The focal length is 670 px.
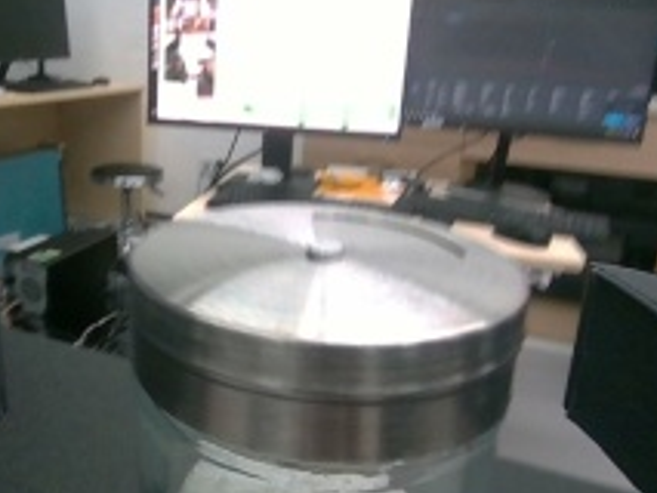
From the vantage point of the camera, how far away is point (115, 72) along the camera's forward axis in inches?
135.77

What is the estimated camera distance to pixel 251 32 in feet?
5.431

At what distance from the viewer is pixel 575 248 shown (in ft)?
4.698

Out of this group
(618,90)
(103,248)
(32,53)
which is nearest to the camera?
(618,90)

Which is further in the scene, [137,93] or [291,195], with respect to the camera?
[137,93]

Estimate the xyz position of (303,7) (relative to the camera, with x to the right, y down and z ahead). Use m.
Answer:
(-0.064, -0.568, 1.615)

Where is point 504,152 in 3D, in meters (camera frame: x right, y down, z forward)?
(0.444, -0.243, 1.836)

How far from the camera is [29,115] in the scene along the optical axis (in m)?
3.466

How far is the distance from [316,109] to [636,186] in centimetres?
125.3

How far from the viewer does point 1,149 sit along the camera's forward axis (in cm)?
330.5

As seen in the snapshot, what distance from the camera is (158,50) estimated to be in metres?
1.721

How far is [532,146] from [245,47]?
1160mm

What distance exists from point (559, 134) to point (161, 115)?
3.234ft

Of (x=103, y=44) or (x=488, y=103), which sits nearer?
(x=488, y=103)

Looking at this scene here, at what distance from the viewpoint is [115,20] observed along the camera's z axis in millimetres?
3367

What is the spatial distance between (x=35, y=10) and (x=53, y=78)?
361 mm

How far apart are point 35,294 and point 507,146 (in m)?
1.479

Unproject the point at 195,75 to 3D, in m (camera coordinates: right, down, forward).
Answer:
(-0.345, -0.443, 1.711)

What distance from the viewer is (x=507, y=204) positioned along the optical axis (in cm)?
164.9

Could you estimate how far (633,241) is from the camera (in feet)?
7.910

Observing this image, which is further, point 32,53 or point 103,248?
point 32,53

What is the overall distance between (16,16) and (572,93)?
9.336 feet

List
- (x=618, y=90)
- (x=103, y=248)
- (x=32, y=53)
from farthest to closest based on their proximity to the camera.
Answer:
(x=32, y=53)
(x=103, y=248)
(x=618, y=90)
